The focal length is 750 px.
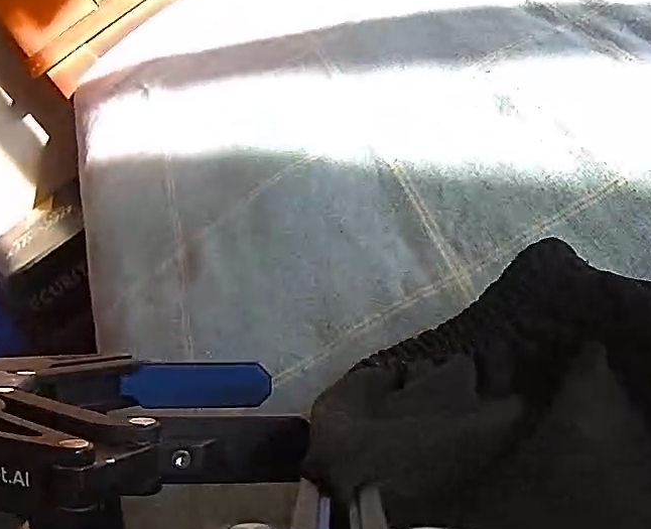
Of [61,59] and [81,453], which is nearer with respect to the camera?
[81,453]

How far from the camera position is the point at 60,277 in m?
1.080

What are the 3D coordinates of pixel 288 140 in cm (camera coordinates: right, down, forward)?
(-2.6, -8.6, 51.6)

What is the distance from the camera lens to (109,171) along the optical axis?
0.652 metres

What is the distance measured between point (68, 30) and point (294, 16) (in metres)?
0.455

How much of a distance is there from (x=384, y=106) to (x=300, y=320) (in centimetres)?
17.8

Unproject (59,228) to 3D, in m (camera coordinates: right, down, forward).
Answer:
(-0.410, -0.060, 1.114)

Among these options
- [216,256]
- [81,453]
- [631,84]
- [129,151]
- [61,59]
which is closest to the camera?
[81,453]

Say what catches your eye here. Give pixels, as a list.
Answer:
- black trousers [619,395]

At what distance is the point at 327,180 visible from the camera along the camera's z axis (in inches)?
17.90

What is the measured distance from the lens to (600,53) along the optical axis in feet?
1.374

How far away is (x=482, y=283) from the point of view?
1.099 feet

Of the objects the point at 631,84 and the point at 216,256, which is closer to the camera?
the point at 631,84

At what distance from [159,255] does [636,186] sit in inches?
12.09

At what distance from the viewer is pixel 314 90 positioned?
554 millimetres

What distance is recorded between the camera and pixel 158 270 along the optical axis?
483 millimetres

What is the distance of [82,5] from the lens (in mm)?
976

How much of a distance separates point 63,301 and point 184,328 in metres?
0.699
